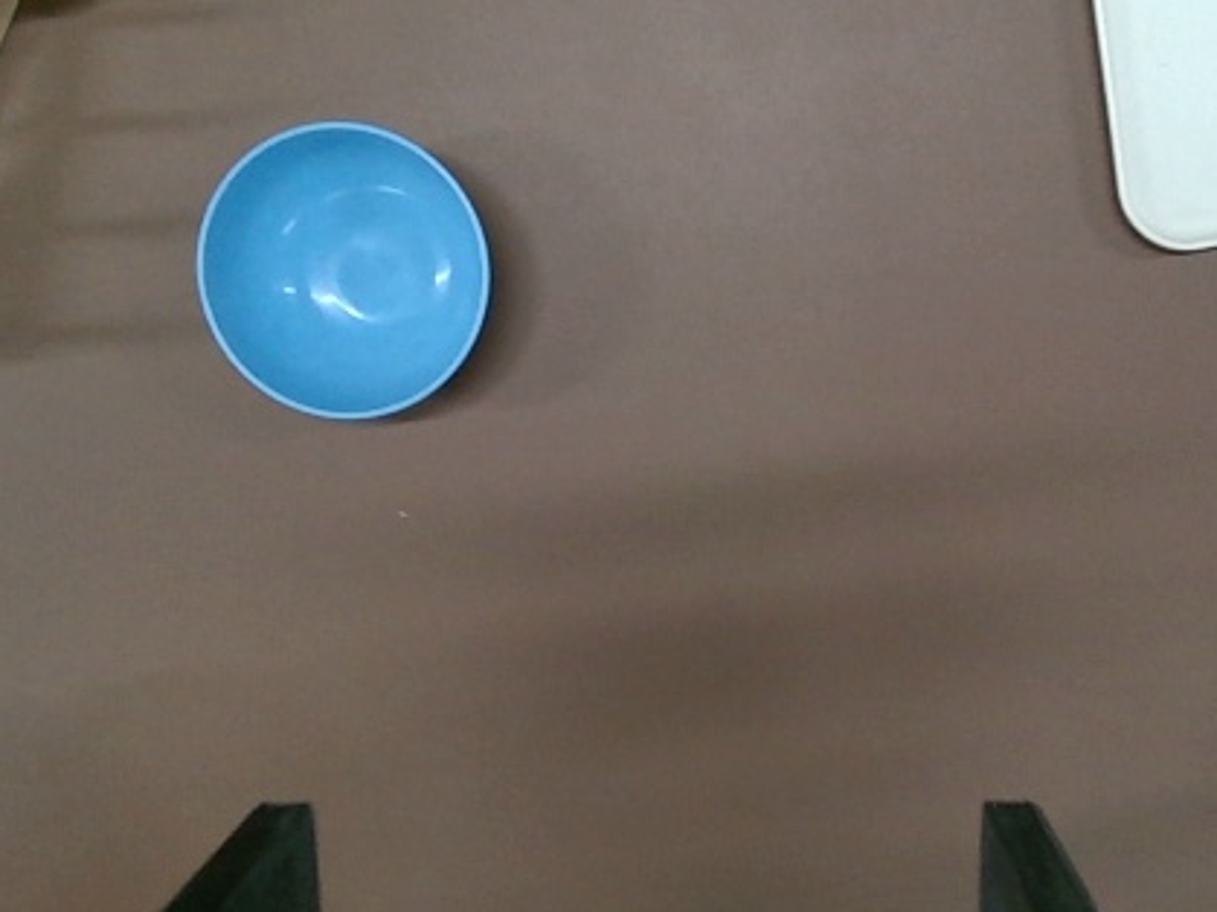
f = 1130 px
1. Looking at the blue bowl, how wide is it (centimeters)? Leave out the unit.
13.1
